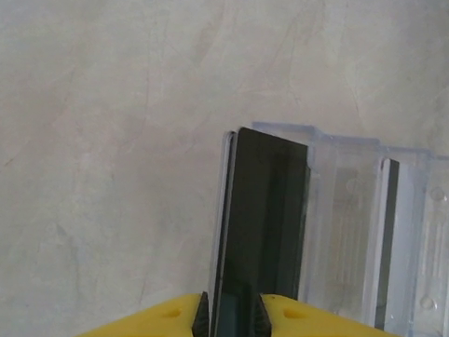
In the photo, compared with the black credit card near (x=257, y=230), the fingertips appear lower.
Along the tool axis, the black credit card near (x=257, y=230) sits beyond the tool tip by 4 centimeters.
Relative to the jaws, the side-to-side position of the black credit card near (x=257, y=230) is 1 centimeter right.
